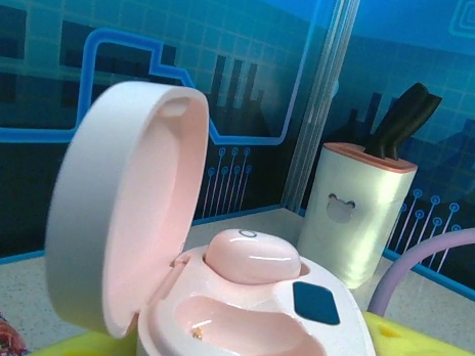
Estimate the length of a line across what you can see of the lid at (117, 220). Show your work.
Actual span ~ 3.7 cm
Edges: (86, 328), (158, 85)
Apparent span = sqrt((158 - 86)**2 + (328 - 85)**2) = 253 px
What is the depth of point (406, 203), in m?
0.827
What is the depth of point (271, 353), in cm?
6.6
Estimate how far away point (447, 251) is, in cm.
78.3
